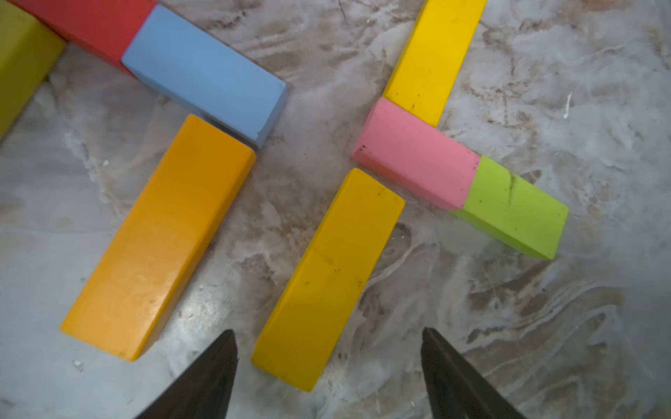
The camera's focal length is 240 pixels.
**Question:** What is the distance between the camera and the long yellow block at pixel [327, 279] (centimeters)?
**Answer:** 10.3 centimeters

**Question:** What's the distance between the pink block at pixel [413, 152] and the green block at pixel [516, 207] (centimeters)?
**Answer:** 6.2 centimeters

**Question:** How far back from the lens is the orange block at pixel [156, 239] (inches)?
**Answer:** 3.6 inches

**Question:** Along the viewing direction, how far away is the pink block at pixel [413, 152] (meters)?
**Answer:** 0.114 meters

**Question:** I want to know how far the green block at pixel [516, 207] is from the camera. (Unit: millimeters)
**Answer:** 122 millimeters

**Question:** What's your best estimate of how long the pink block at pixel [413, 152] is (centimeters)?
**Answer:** 6.1 centimeters

